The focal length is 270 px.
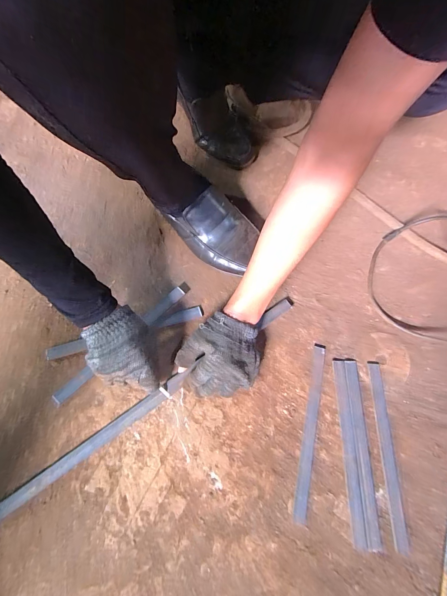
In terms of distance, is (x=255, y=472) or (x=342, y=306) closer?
(x=255, y=472)

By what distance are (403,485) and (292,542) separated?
184 mm

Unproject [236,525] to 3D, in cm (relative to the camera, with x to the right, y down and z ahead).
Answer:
(1.7, 31.1, 37.3)

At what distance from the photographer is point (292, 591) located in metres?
0.355

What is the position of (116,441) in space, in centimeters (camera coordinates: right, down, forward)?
(-15.7, 21.0, 39.9)

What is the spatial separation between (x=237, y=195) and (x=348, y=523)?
0.558 metres

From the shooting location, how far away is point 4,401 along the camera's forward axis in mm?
410

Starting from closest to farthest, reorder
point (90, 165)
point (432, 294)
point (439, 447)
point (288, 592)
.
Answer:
point (288, 592), point (439, 447), point (432, 294), point (90, 165)

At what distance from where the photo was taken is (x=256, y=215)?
1.707ft

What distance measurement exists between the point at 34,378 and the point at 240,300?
13.34 inches

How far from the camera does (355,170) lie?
0.268m

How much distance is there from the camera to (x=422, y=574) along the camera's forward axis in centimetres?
36.9

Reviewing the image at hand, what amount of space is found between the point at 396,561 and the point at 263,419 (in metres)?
0.251

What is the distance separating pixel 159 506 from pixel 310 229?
41.7cm

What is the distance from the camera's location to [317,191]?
0.291m

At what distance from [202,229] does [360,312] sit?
30.5cm

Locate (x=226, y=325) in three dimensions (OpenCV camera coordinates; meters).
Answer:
(0.005, 0.040, 0.392)

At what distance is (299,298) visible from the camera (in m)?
0.482

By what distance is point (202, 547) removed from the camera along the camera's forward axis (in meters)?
0.364

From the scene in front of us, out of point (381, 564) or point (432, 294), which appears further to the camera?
point (432, 294)

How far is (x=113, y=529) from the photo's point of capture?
14.34 inches

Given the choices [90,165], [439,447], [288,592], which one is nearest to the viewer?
[288,592]
